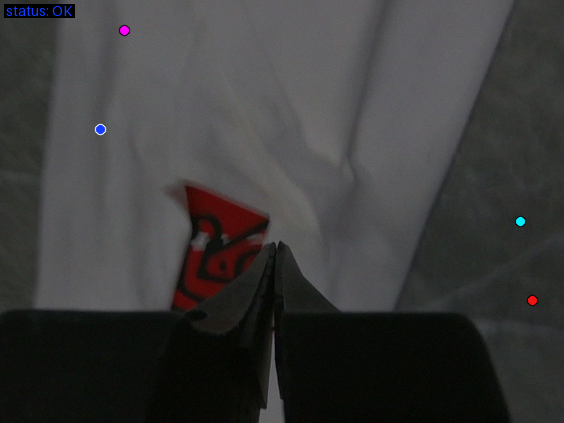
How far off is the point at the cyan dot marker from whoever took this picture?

approx. 0.194m

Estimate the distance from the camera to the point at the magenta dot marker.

approx. 0.209m

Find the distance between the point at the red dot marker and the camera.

approx. 0.202m

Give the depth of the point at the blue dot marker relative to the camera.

approx. 0.228m

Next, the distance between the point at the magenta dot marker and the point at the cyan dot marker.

approx. 0.259m

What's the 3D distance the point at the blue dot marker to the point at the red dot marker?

approx. 0.290m

